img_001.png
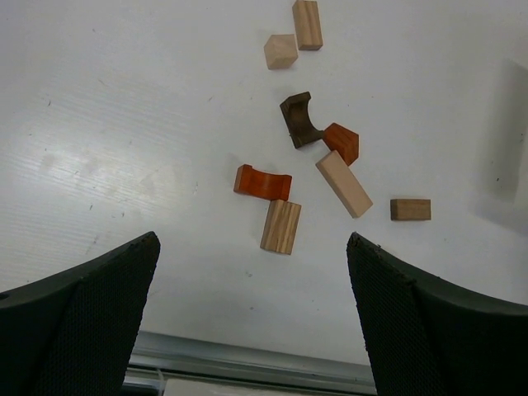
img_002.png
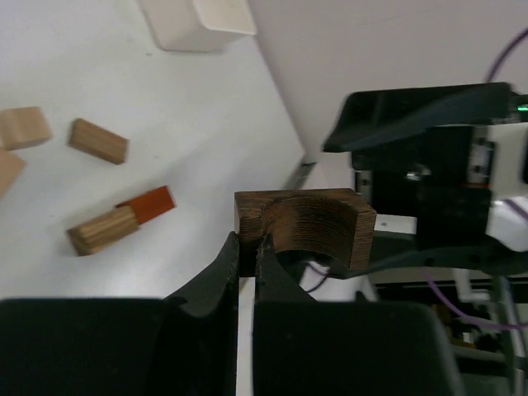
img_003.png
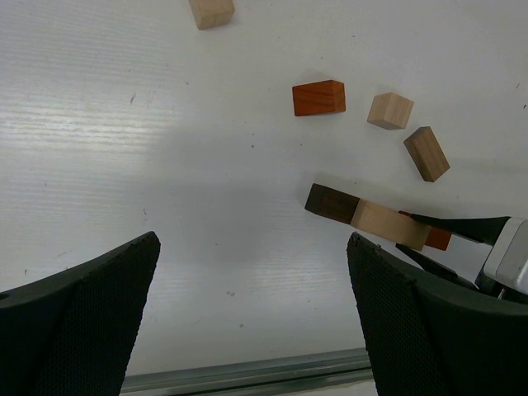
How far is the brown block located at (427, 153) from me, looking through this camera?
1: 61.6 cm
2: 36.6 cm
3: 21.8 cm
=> 2
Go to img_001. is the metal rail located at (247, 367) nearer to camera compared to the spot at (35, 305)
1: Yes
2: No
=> 2
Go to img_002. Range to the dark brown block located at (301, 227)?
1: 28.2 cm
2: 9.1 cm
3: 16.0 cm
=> 3
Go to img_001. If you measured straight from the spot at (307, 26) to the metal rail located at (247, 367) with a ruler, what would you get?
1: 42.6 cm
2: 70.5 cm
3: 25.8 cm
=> 1
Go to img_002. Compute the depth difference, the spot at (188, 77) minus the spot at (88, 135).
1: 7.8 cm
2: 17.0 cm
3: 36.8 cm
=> 2
